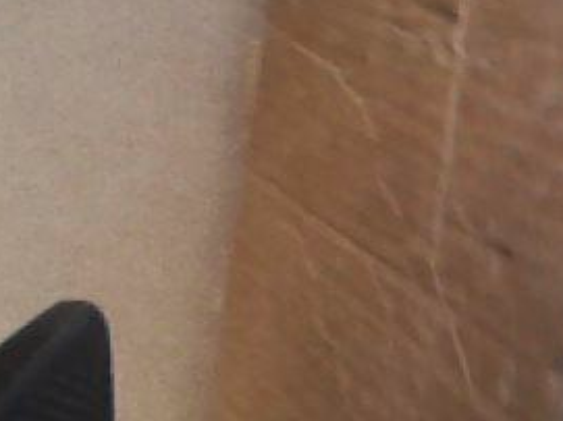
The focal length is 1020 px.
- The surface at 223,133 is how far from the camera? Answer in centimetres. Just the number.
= 23.9
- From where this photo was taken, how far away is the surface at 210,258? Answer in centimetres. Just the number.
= 24.4
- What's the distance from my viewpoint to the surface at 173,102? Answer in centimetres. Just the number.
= 24.0
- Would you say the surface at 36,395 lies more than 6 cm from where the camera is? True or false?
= True.
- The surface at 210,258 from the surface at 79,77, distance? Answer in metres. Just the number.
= 0.052
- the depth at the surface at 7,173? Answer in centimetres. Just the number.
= 24.8
